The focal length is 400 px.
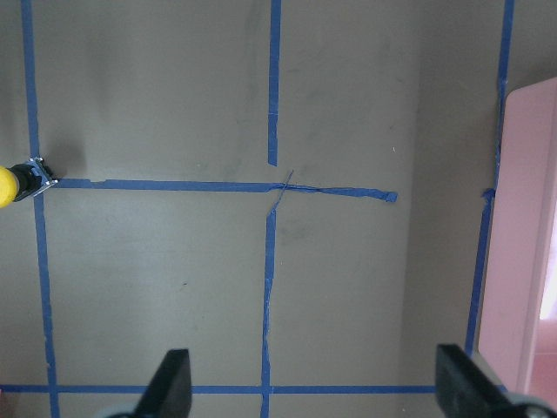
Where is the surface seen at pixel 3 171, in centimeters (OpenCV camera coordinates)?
(-23.8, -3.2, 34.6)

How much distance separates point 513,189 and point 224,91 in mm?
306

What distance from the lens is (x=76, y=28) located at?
0.395 meters

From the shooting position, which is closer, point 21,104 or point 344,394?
point 21,104

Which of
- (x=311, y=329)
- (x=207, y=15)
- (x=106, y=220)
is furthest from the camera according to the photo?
(x=311, y=329)

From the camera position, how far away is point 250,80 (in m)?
0.411

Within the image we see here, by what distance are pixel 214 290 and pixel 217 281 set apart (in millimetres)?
11

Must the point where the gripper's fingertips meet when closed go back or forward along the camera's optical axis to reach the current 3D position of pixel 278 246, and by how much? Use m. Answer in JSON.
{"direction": "forward", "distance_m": 0.284}

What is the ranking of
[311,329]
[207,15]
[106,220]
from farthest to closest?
[311,329] > [106,220] > [207,15]

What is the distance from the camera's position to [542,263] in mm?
355

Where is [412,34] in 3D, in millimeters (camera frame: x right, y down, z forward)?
(133, -177, 409)

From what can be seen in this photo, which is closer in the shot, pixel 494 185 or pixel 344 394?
pixel 494 185

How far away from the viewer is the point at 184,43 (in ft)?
1.317

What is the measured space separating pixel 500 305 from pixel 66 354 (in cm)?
47.9

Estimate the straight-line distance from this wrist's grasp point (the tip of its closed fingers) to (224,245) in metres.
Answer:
0.291

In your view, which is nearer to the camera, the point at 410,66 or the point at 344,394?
the point at 410,66

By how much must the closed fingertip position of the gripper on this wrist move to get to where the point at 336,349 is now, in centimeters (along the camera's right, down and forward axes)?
(5.3, 10.5, 30.8)

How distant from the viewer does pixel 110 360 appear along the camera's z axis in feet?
1.511

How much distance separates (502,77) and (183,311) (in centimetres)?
42.4

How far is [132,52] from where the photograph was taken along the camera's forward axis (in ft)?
1.316

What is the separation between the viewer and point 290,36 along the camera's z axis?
1.327 ft

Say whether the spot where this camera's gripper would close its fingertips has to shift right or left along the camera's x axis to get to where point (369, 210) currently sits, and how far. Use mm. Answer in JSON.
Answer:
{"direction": "right", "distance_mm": 85}

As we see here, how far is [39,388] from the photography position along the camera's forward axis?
46.3cm

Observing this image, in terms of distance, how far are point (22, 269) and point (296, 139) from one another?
0.327 m

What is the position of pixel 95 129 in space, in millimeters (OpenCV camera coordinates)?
(-189, -81, 413)

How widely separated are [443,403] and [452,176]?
1.117 feet

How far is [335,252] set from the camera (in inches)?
17.60
